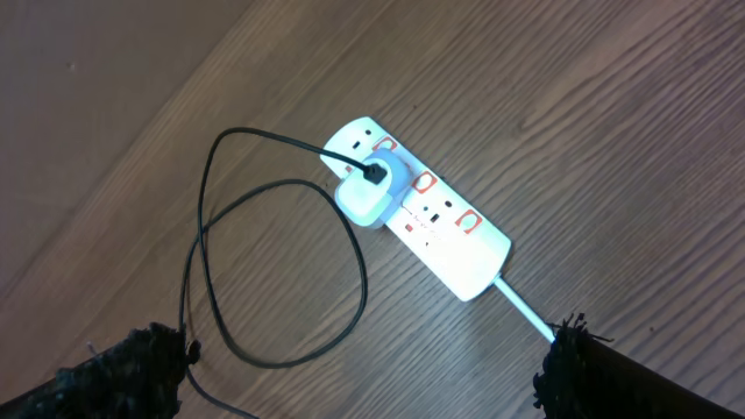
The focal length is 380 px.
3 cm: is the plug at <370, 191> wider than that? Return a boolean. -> True
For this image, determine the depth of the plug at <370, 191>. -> It's 32.6 cm away.
